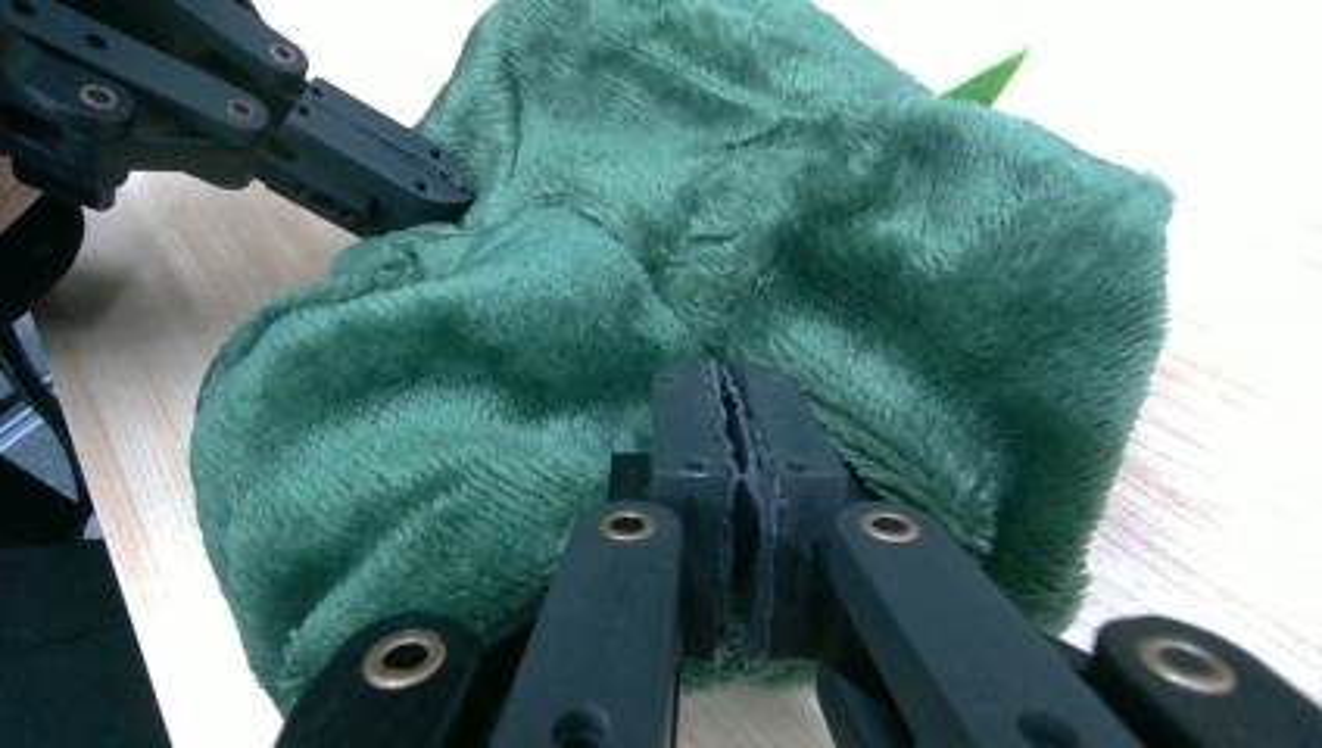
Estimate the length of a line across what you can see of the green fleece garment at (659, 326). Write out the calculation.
True size ≈ 13.1 cm
Endpoints: (210, 372), (1160, 276)
Size in pixels = √((1160 - 210)² + (372 - 276)²) = 955 px
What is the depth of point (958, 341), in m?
0.11
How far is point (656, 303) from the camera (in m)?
0.11
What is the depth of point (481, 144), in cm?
15.7
